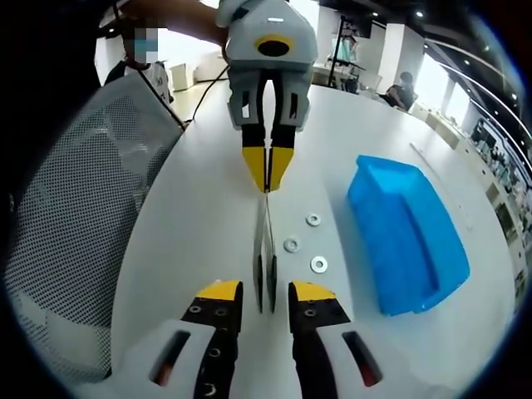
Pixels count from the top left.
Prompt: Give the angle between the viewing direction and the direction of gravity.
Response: About 41°

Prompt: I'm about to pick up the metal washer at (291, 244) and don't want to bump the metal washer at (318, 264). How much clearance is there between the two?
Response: About 16 millimetres

